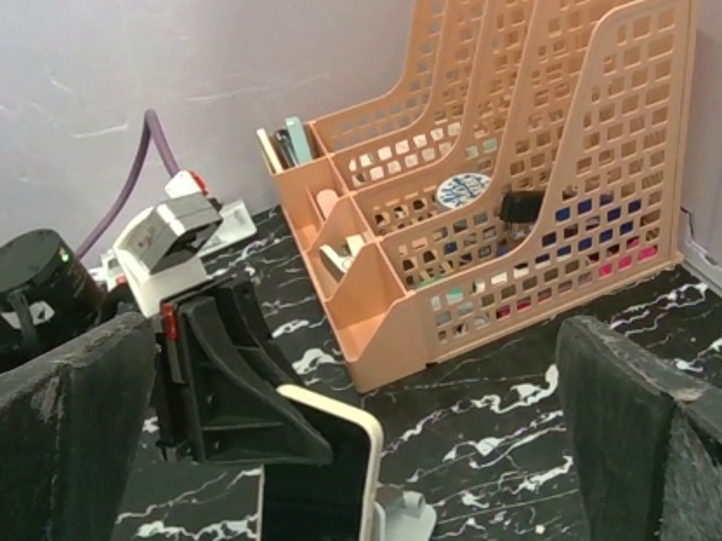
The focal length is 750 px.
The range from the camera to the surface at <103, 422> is 13 centimetres.
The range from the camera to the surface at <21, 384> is 11 centimetres.
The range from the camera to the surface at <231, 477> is 62 centimetres.
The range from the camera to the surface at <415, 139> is 82 centimetres.
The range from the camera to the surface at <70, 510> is 11 centimetres.
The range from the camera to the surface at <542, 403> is 61 centimetres.
